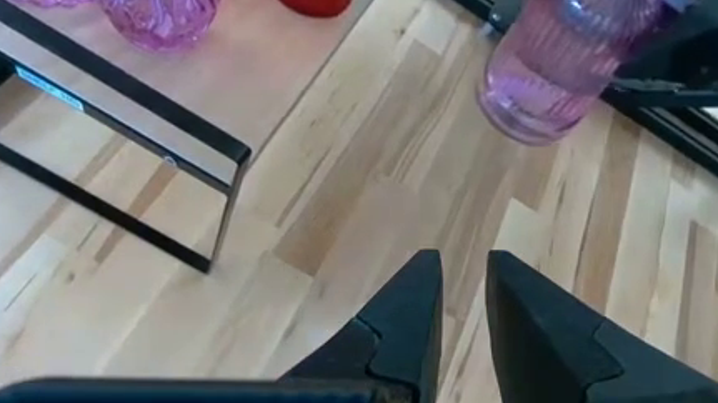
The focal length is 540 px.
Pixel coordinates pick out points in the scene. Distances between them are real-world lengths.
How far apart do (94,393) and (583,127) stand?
64.3 cm

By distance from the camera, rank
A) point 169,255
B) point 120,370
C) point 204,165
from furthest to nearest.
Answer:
point 169,255, point 120,370, point 204,165

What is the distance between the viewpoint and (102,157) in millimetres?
431

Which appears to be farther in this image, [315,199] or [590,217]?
[590,217]

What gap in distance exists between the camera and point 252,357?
40.6 centimetres

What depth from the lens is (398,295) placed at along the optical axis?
0.08 m

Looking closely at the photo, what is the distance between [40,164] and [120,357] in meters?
0.15

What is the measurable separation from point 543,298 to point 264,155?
41.1 cm

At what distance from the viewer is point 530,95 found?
27.2cm

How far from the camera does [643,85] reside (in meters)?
0.61

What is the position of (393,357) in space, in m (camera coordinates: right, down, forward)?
(0.004, 0.018, 0.064)

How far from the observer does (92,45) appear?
302mm

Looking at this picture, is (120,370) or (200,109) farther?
(120,370)

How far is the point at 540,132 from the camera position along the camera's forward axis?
0.950 feet

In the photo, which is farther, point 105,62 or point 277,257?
point 277,257

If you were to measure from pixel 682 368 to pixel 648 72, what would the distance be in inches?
9.29

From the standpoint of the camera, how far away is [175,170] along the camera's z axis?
44.4 centimetres

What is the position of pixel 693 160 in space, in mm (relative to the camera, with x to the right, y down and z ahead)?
(431, -52, 647)

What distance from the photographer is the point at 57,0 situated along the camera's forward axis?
0.972 feet

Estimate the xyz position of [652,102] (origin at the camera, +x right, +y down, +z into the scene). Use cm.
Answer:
(35.6, -12.1, 61.4)

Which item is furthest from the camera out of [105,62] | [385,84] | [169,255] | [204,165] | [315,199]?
[385,84]

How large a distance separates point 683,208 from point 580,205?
157mm

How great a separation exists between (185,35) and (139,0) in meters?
0.03
